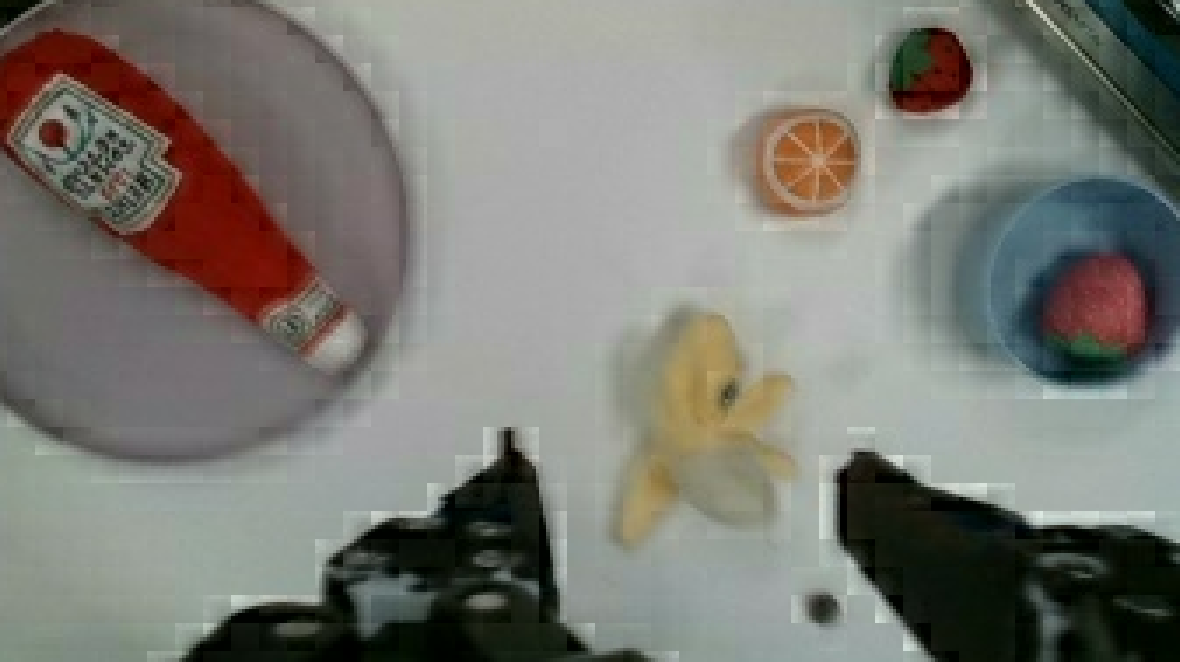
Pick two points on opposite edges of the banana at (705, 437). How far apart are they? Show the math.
True span ≈ 7.7 cm
Edges: (639, 424), (787, 454)
Apparent span = √((787 − 639)² + (454 − 424)²) = 151 px
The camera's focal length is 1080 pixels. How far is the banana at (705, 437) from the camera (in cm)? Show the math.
Distance = focal length × true span ÷ apparent span = 1080 × 7.7 ÷ 151 = 55.1 cm
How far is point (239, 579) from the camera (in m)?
0.553
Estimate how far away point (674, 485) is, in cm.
54.8
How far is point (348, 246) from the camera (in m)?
0.540
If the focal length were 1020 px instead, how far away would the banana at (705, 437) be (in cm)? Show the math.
Distance = focal length × true span ÷ apparent span = 1020 × 7.7 ÷ 151 = 52.0 cm
